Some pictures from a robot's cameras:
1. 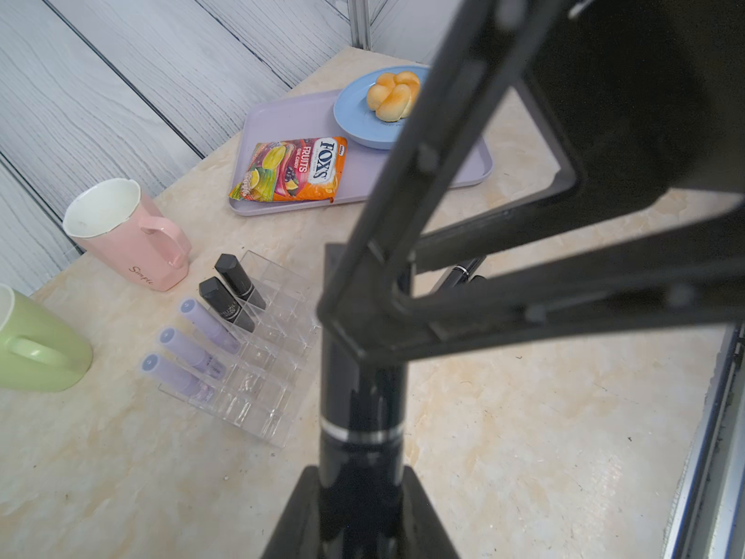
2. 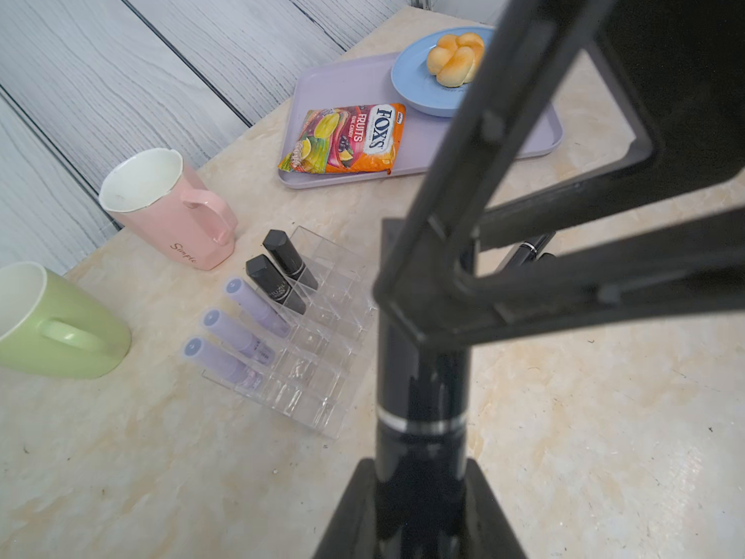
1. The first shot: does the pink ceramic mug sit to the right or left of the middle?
left
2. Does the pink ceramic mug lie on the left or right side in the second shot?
left
